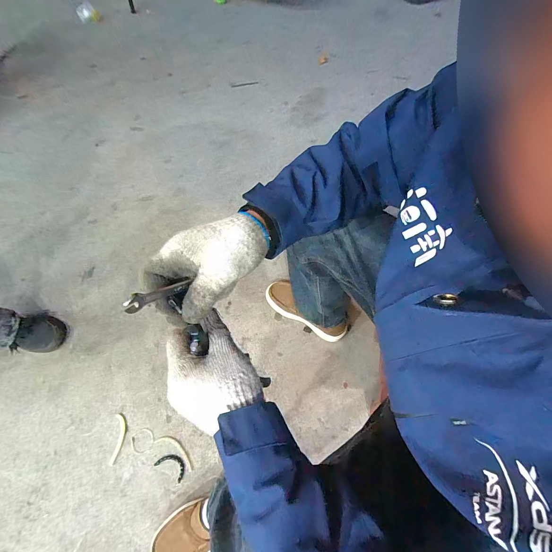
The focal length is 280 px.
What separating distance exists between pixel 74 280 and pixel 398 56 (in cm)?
187.9

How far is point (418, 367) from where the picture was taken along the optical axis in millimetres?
229

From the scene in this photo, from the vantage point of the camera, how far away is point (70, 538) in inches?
25.29

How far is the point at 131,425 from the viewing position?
2.483ft

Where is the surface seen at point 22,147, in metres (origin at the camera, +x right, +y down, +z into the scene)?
(-1.218, -0.616, 1.321)

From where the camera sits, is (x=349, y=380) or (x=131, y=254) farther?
(x=131, y=254)

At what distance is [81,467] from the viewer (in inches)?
27.97

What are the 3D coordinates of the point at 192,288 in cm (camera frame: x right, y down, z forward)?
(-8.3, 1.3, 27.3)

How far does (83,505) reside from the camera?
2.201 ft

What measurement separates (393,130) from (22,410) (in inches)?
43.74

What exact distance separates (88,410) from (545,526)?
95.4cm

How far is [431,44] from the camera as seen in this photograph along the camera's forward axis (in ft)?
4.711

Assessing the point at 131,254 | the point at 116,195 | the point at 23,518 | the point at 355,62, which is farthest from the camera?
the point at 355,62

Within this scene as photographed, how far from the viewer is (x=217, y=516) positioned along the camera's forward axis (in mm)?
475

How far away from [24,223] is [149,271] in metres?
1.228

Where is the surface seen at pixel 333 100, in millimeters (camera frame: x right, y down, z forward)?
(291, -883, 1383)

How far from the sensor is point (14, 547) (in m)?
0.634

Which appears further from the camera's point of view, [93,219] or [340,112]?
[340,112]

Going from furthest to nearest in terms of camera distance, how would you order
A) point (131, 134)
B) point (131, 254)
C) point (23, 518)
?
1. point (131, 134)
2. point (131, 254)
3. point (23, 518)

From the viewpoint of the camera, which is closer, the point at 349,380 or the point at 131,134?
the point at 349,380

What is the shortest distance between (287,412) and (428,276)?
653mm

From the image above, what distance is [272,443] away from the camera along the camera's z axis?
249 millimetres

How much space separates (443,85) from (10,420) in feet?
3.869
